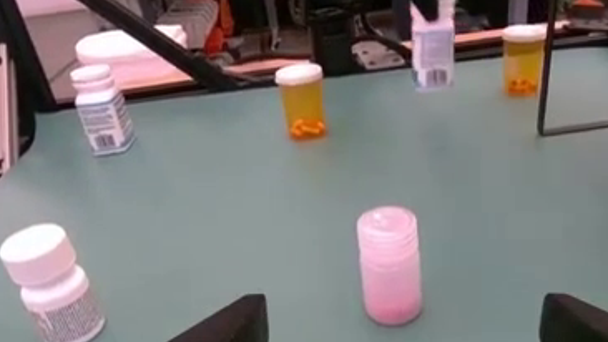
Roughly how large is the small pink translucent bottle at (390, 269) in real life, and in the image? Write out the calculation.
Physical size ~ 6.6 cm
Opposite edges: (385, 208), (395, 324)
Size in pixels = sqrt((395 - 385)**2 + (324 - 208)**2) = 116 px
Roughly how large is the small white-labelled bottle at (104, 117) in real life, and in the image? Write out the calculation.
Physical size ~ 8.9 cm
Opposite edges: (87, 65), (116, 152)
Size in pixels = sqrt((116 - 87)**2 + (152 - 65)**2) = 92 px
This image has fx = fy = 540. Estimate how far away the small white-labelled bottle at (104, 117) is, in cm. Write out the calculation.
Depth = focal length * physical size / size in pixels = 540 * 8.9 / 92 = 52.2 cm
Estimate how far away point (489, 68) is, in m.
0.66
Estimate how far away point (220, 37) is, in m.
3.28
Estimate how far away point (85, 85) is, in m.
0.53
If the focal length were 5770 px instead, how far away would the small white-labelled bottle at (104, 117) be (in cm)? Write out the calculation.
Depth = focal length * physical size / size in pixels = 5770 * 8.9 / 92 = 558.2 cm
